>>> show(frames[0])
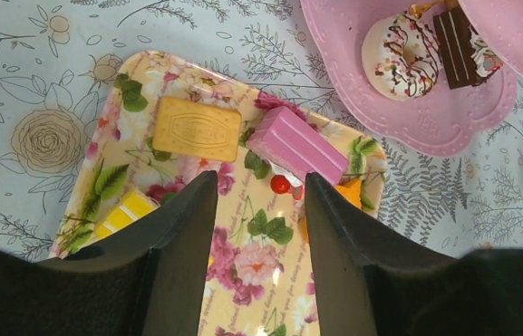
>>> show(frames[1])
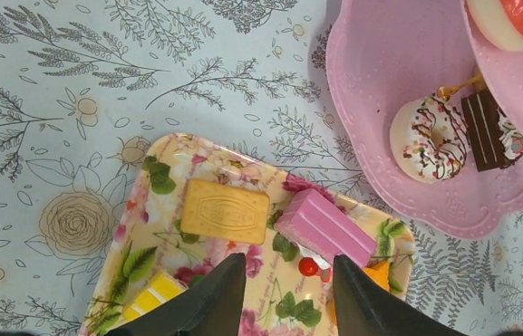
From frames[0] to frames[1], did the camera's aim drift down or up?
up
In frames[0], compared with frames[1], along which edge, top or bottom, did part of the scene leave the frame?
top
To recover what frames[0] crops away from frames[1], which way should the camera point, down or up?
up
